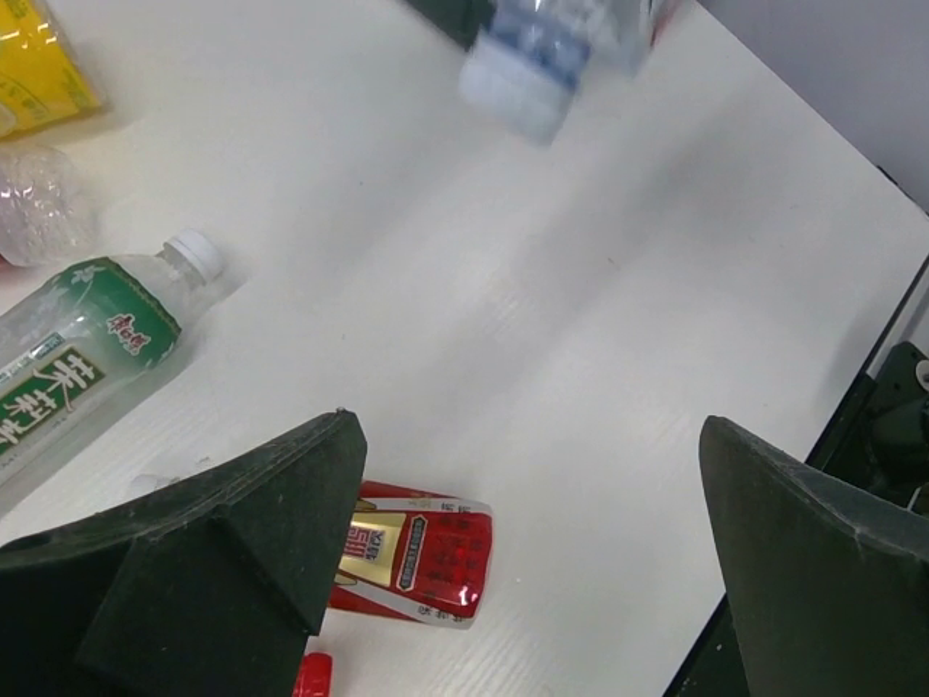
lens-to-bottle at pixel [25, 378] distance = 11.6 in
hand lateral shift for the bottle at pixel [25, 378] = left by 9.6 in
